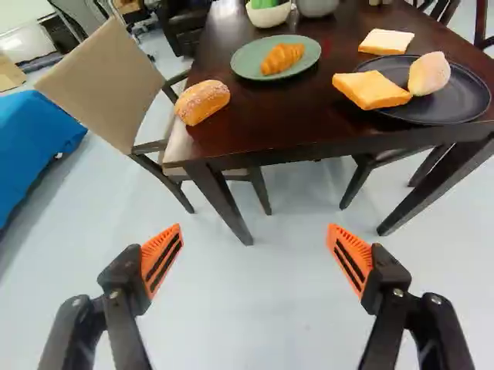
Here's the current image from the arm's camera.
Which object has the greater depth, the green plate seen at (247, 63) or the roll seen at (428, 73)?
the green plate
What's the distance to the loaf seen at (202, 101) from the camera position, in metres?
0.404 metres
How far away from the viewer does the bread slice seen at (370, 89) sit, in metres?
0.350 metres
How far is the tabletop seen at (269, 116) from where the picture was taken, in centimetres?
40.7 centimetres
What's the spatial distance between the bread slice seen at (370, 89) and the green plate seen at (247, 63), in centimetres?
35.0 centimetres
